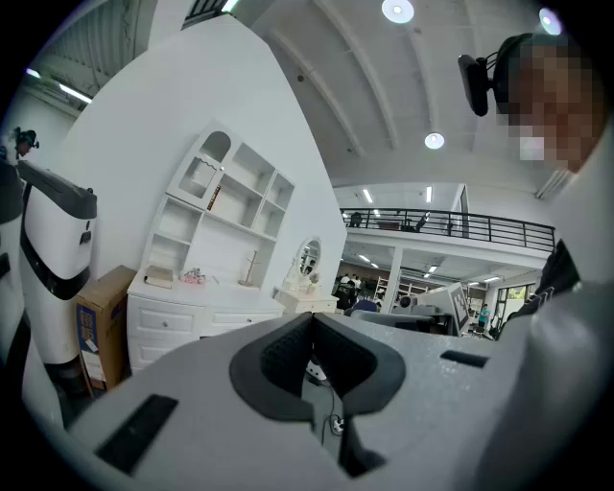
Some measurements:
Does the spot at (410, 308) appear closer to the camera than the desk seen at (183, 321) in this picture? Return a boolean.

true

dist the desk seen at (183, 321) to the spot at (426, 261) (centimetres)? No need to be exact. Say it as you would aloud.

six hundred thirty-eight centimetres

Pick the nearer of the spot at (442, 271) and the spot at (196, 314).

the spot at (196, 314)

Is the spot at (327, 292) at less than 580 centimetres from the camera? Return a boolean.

true

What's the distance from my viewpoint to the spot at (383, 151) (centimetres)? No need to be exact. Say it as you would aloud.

four hundred forty centimetres

